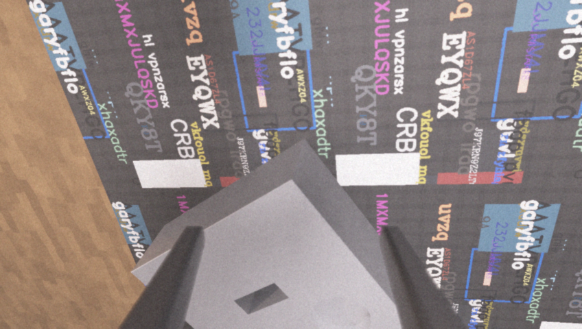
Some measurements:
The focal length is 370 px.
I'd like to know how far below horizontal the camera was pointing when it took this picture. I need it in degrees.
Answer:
59
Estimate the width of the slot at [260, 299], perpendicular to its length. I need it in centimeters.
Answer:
1.9
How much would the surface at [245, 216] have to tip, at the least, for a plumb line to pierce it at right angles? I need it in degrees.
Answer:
0
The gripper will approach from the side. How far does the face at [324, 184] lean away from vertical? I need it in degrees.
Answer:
0
